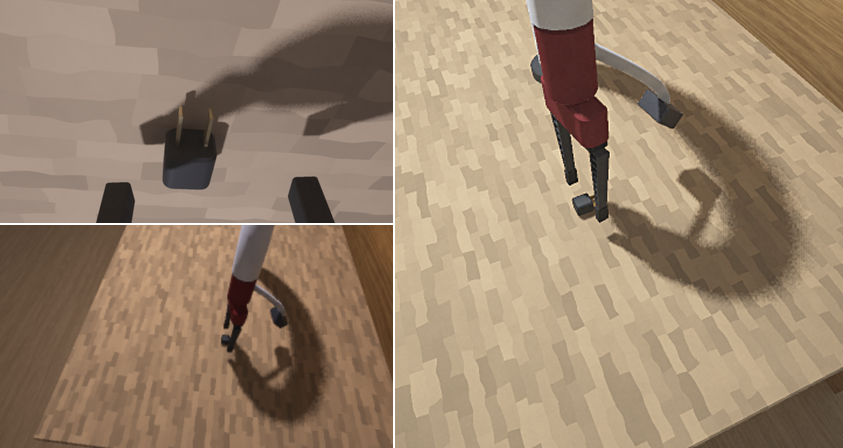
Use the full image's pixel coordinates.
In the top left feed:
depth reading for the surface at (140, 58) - 0.121 m
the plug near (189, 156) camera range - 0.134 m
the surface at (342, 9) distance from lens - 0.111 m
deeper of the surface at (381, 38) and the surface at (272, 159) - the surface at (272, 159)
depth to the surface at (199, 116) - 0.144 m
